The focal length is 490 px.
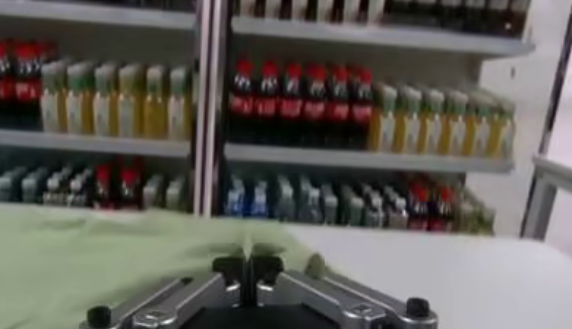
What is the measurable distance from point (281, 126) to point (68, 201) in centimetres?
66.9

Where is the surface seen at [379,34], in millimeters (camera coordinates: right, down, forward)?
(259, -361, 1390)

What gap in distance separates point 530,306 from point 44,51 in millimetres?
1452

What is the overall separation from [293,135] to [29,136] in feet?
2.481

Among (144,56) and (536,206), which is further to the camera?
(144,56)

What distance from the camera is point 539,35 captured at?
4.842 feet

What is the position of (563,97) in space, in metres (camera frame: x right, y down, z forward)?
(1.147, -0.275, 2.077)

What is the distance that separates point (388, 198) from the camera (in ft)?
5.135

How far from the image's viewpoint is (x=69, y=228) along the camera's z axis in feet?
1.784

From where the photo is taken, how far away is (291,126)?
1460mm

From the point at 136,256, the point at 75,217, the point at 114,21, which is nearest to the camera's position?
the point at 136,256

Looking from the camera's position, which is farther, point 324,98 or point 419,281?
point 324,98

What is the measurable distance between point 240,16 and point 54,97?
578mm

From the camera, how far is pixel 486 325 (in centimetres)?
44.4

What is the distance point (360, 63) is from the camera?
1.732m

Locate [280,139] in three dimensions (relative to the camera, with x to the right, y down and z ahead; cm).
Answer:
(-1.9, -7.3, 146.4)

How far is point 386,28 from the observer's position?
1443 mm

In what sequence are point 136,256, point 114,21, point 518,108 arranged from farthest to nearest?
point 518,108 > point 114,21 > point 136,256

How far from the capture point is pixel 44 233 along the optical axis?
1.694ft

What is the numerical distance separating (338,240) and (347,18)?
979 mm

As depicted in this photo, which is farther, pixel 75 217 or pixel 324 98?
pixel 324 98

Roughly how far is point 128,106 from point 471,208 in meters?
1.086

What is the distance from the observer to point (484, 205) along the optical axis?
1562mm
